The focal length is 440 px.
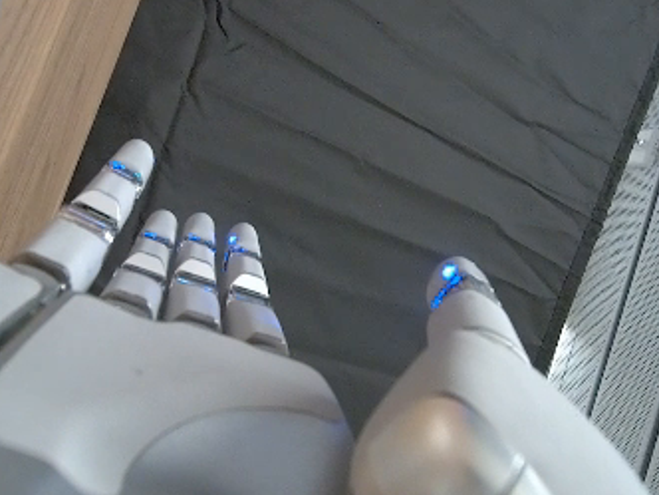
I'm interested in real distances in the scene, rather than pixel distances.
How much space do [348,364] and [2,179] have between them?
1.817ft

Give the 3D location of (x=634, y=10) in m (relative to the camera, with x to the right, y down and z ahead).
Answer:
(0.544, -0.399, 0.843)

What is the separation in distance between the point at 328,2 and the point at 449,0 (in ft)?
0.715

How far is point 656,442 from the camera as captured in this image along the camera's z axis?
4.567 feet

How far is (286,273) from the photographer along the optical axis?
66.2 cm

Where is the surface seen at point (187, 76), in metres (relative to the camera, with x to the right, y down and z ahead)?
(-0.191, -0.211, 0.554)

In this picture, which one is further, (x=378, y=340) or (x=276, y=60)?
(x=378, y=340)

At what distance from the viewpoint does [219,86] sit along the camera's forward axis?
575 millimetres

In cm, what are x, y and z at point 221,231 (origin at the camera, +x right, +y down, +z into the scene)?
(-15.6, -2.2, 60.6)

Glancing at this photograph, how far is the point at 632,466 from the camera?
4.678 feet

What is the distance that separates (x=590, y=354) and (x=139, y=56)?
1663mm

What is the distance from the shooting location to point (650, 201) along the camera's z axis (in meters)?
1.614

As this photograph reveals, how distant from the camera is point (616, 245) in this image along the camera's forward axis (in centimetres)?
166.7

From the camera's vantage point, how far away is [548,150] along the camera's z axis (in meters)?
0.827

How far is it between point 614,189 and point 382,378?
1.799ft

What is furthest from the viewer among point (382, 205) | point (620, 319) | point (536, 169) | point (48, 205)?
point (620, 319)

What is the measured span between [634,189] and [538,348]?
3.617 ft

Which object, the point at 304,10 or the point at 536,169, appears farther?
the point at 536,169

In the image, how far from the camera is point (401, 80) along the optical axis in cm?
70.2

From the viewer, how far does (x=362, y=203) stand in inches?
27.45

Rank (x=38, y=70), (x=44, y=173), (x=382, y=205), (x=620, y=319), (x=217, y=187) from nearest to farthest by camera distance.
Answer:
(x=38, y=70) → (x=44, y=173) → (x=217, y=187) → (x=382, y=205) → (x=620, y=319)

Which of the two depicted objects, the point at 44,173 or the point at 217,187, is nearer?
the point at 44,173

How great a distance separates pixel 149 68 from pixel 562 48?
0.705 m
